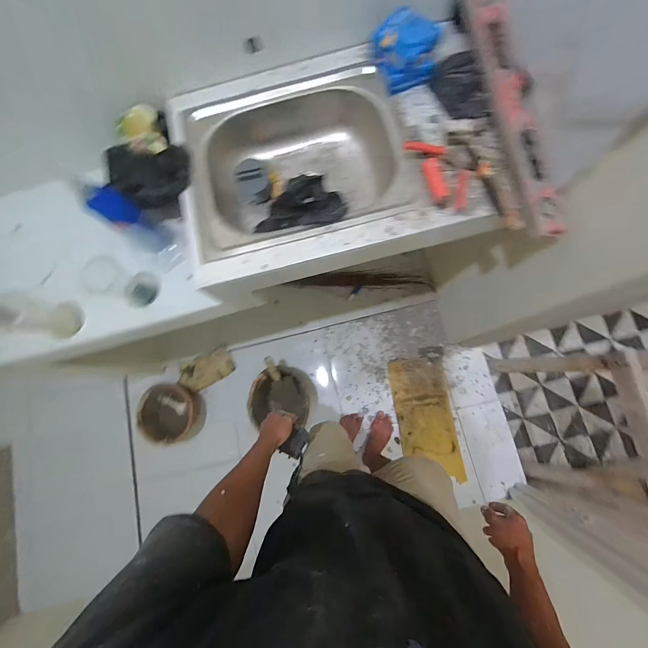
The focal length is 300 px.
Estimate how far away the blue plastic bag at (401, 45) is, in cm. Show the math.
Edges: (405, 7), (405, 91)
Physical size ≈ 18.1 cm
Size in the image = 91 − 7 = 84 px
Depth = focal length × physical size / size in the image = 300 × 18.1 / 84 = 64.6 cm
